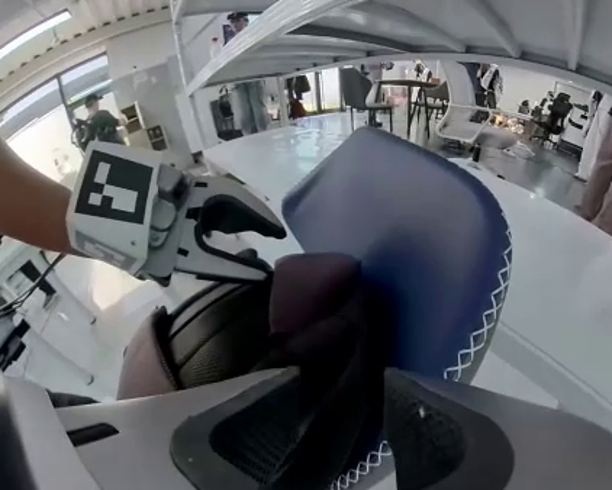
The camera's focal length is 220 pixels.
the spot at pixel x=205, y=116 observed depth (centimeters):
346.2
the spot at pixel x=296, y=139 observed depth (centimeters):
113.4
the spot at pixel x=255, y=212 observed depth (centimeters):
23.3
